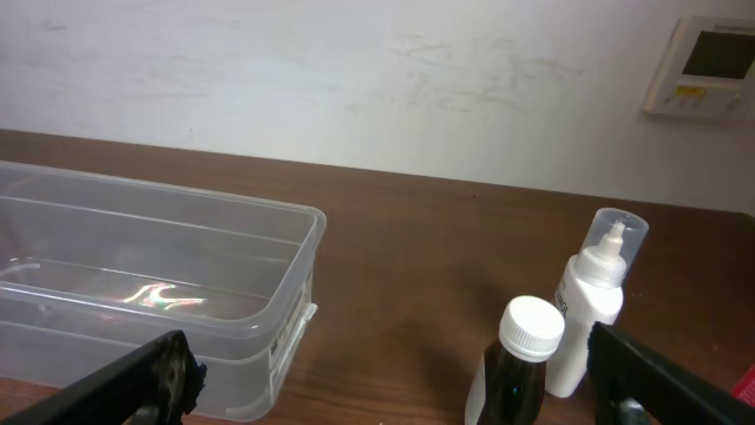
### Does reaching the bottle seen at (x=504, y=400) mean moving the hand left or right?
Right.

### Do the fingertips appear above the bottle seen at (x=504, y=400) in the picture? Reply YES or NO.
YES.

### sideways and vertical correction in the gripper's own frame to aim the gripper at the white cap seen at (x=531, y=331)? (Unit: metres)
0.077 metres to the right; 0.061 metres down.

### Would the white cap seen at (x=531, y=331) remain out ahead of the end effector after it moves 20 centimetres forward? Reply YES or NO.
NO.

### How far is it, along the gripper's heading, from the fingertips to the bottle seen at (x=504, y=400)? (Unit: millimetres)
73 millimetres.

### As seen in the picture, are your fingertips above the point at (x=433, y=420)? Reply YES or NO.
YES.

